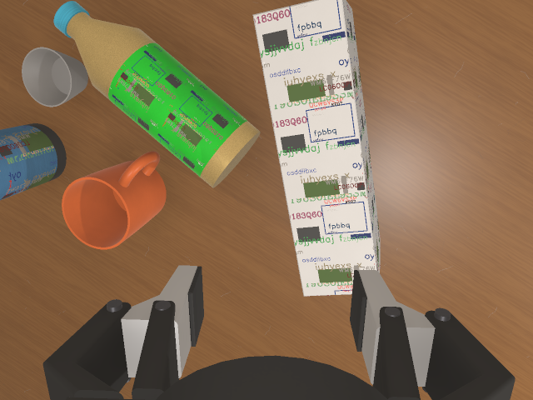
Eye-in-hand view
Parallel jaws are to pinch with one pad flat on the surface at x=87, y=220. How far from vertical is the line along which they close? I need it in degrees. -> About 89 deg.
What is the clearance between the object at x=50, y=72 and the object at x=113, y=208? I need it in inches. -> About 2.9 inches.
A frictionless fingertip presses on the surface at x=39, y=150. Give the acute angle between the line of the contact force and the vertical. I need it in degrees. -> About 90 deg.
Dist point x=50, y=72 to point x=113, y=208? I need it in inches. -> About 6.1 inches.
